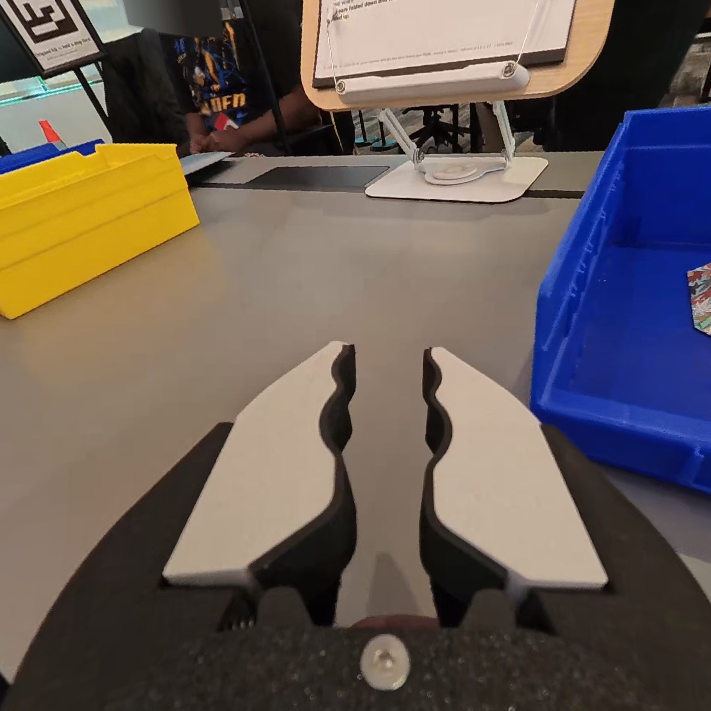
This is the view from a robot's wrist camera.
Taking the spot at 667,121 as the reference, how far behind it is the spot at 104,133 in depth? Give it in cm. Leave out the unit. 377.2
Taking the spot at 374,341 as the reference, how far behind it is the spot at 622,14 in depth? Give it in cm. Leave out the unit. 52.9
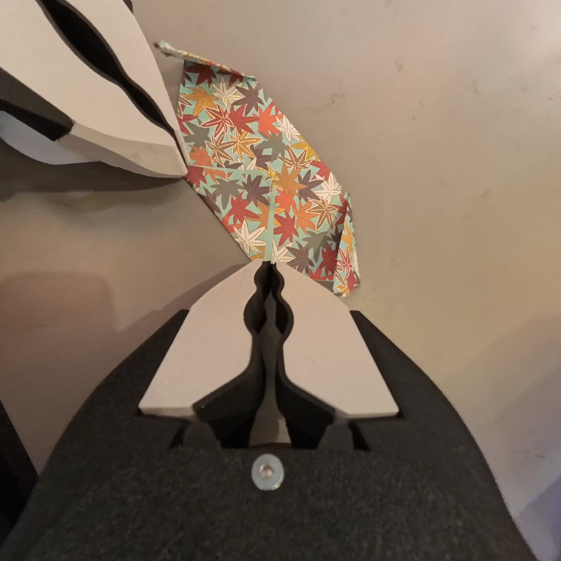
Taking the spot at 163,57 as the reference, how far behind it is the spot at 533,37 in depth? Give it in cm. Leave out the unit. 6.1
Taking the spot at 116,162 as the reference, how far behind it is the spot at 523,420 in depth? Give it in cm. Leave out the unit. 5.8
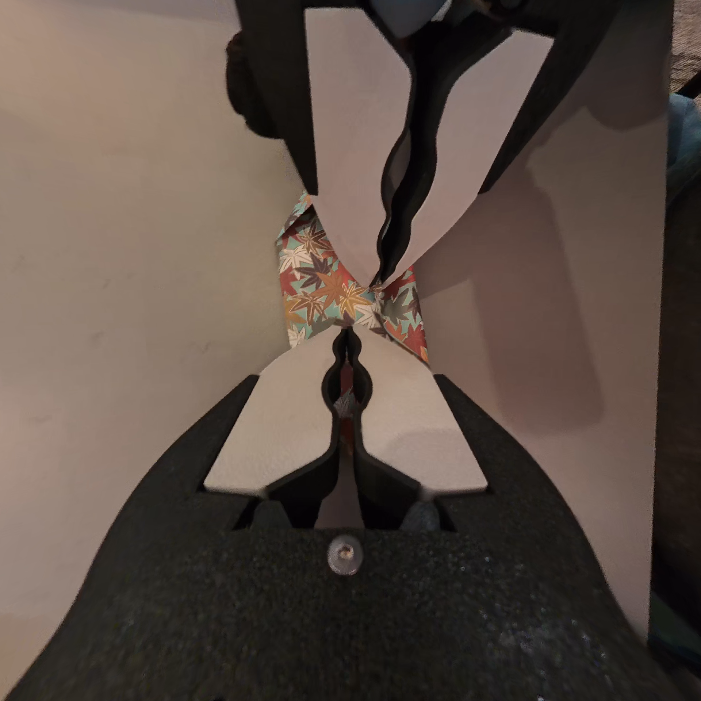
Taking the spot at 289,367 as the reference, how far behind it is the spot at 629,260 in depth? Give it in cm. Leave out the unit. 5.3
Taking the spot at 144,634 as the reference, how far behind it is the spot at 60,126 in depth? Give it in cm. Leave out the unit. 11.7
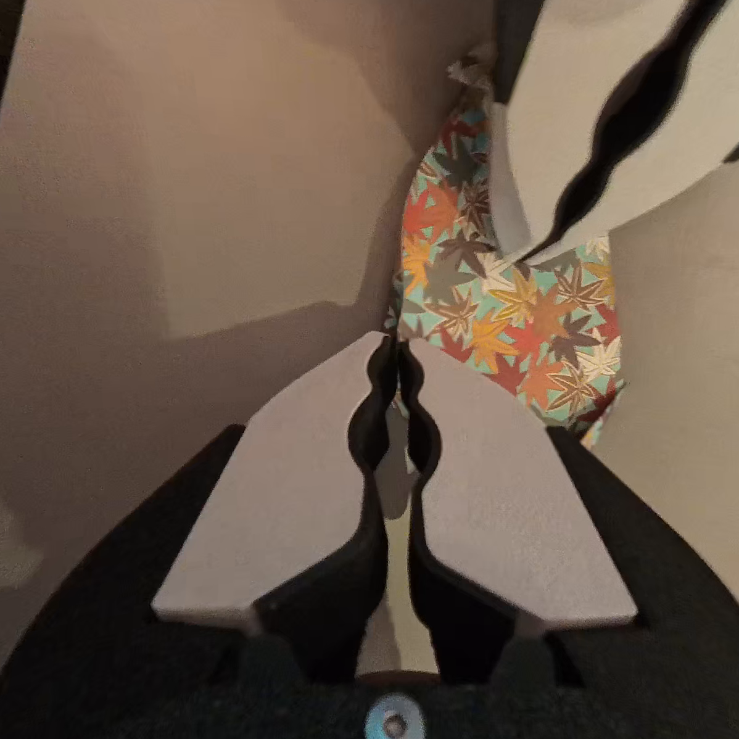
Taking the spot at 671,1 as the reference, how far behind it is the spot at 354,189 in depth? Give it in cm. Leave out the unit. 6.1
Taking the spot at 528,17 as the reference, how far behind it is the spot at 330,41 in depth? Give it in cm. Leave out the unit. 5.4
